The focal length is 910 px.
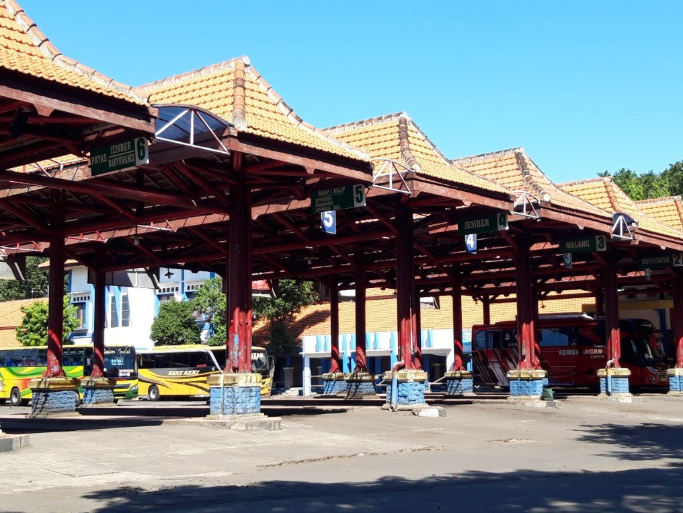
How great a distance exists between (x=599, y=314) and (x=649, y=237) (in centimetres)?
1535

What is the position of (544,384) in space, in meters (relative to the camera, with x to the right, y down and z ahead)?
(7.26, 4.56, 32.44)

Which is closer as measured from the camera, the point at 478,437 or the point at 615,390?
the point at 478,437

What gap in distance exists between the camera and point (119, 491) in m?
10.9

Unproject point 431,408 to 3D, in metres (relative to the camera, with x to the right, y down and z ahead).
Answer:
(2.25, 3.81, 22.79)

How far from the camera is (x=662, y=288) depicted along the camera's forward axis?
39910mm

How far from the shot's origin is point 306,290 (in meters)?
54.3

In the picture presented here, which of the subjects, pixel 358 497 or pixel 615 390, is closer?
pixel 358 497

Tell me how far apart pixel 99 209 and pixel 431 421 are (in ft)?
32.5

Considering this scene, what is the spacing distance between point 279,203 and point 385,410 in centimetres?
593

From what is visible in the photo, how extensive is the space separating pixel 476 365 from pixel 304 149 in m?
27.0

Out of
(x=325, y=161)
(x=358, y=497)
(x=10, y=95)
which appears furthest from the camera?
(x=325, y=161)

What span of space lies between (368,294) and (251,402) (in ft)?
137

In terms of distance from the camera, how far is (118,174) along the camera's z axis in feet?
67.6

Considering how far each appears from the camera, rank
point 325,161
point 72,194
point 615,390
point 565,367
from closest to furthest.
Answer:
point 325,161, point 72,194, point 615,390, point 565,367

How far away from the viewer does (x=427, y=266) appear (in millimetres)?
36694

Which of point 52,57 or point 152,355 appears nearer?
point 52,57

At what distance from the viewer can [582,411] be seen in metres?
25.4

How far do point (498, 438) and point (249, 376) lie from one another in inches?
209

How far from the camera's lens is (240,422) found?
60.5ft

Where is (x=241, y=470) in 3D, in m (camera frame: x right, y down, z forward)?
(-1.46, 3.12, 13.34)

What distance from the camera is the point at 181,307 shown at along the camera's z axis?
2191 inches

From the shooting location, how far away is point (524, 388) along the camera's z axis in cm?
2725
